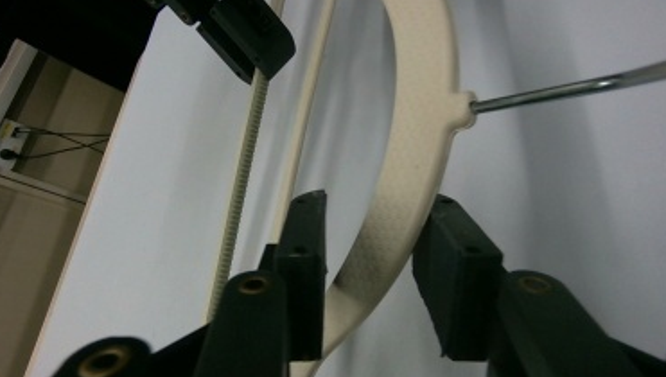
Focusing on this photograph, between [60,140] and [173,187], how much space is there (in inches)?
63.01

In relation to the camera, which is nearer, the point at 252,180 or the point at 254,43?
the point at 254,43

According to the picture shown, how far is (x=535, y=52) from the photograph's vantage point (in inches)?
5.62

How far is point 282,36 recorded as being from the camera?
0.624 ft

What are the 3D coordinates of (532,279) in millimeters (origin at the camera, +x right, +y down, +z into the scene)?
(36, 16, 70)

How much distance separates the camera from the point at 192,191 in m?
0.28

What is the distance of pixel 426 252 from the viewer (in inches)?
3.52

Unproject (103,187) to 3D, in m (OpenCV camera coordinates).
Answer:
(-0.244, -0.001, 0.416)

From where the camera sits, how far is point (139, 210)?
0.33 meters

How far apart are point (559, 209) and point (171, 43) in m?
0.44

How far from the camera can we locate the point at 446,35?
0.291ft

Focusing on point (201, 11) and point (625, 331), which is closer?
point (625, 331)

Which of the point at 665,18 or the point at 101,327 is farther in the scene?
the point at 101,327

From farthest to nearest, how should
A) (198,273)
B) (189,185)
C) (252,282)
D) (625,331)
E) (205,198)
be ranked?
1. (189,185)
2. (205,198)
3. (198,273)
4. (625,331)
5. (252,282)

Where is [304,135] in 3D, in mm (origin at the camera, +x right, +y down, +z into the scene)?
(-16, -29, 214)

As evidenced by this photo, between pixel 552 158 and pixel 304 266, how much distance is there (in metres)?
0.10

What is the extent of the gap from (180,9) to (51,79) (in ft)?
5.90

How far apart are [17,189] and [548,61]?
1761mm

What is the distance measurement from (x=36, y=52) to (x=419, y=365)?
1995 mm

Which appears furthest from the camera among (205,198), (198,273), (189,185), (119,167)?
(119,167)

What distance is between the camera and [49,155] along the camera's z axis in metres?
1.52

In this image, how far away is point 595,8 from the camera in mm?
134

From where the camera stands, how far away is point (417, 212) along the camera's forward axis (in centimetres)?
8.3
